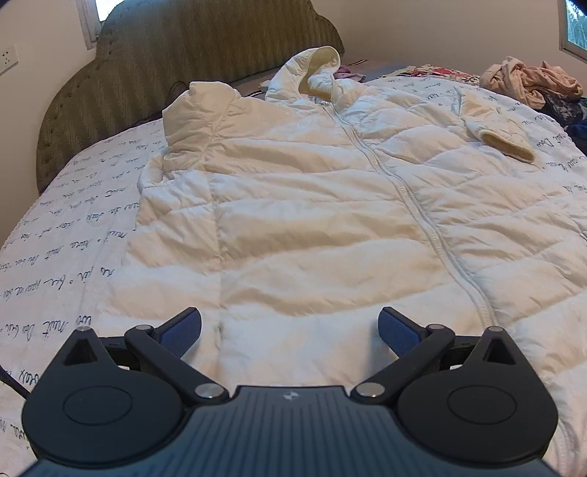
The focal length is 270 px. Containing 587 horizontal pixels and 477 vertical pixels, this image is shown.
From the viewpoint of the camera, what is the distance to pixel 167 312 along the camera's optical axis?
16.8cm

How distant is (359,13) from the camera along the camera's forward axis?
1510 mm

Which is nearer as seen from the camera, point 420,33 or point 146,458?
point 146,458

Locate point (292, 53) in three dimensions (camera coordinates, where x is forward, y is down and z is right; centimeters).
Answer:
(137.7, -115.9, 1.4)

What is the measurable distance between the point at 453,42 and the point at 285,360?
2191 millimetres

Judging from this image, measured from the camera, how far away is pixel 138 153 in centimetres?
50.7

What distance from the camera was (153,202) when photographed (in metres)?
0.24

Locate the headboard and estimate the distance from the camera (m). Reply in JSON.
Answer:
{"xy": [191, 48], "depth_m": 0.903}

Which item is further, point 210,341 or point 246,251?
point 246,251

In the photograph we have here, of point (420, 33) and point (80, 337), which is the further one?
point (420, 33)

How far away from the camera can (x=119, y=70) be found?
720 mm

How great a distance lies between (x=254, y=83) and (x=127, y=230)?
108.9cm

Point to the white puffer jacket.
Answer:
(312, 206)

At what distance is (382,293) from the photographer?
0.17 metres

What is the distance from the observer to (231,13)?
3.107 ft

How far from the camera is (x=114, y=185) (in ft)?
1.37

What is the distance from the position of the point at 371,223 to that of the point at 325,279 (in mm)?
65

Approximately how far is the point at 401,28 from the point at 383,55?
11.30 inches

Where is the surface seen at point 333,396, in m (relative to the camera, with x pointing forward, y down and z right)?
(0.058, 0.036, 0.010)
